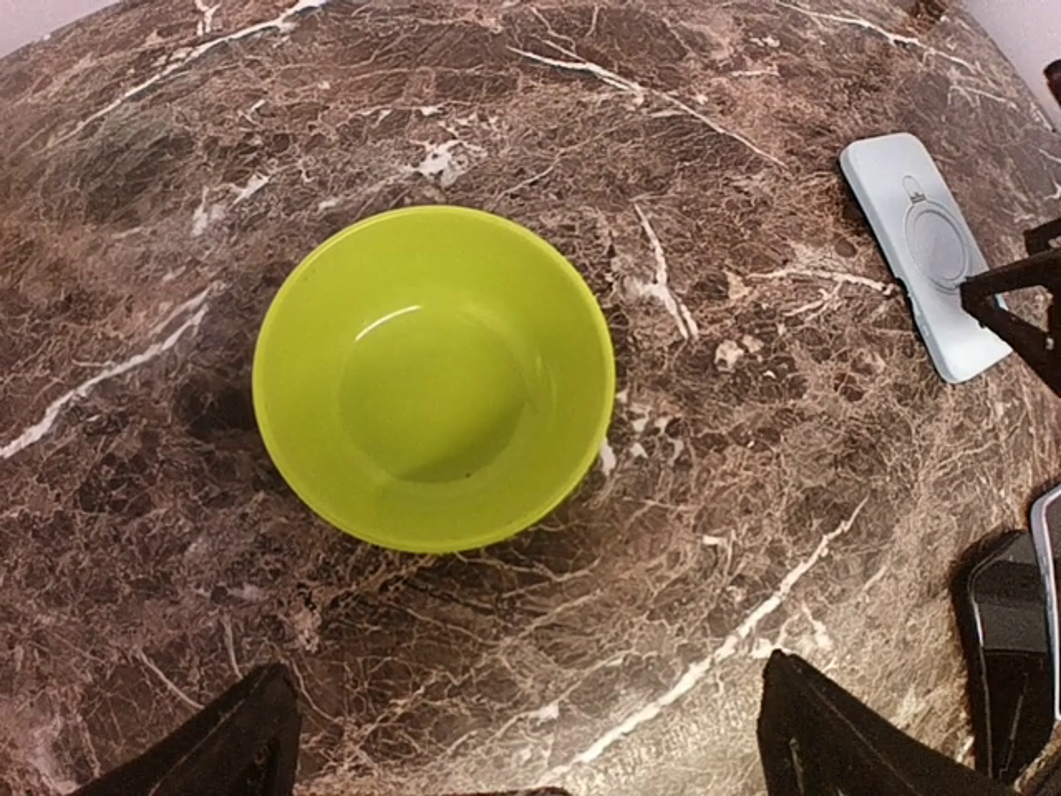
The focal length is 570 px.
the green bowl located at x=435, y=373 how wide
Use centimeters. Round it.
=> 11
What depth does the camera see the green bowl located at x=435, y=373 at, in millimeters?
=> 209
